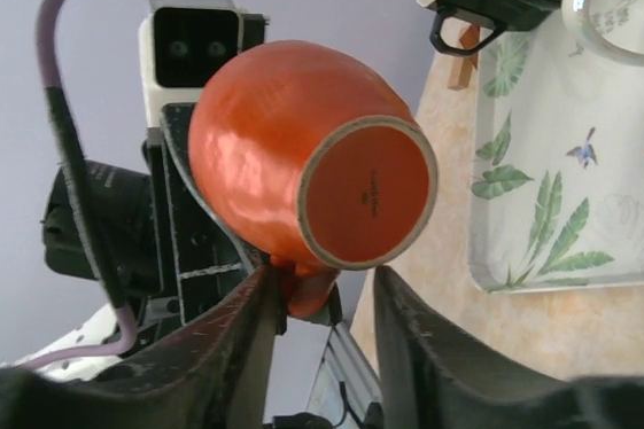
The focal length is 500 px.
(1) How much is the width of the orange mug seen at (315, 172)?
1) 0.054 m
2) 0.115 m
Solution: 1) 0.054 m
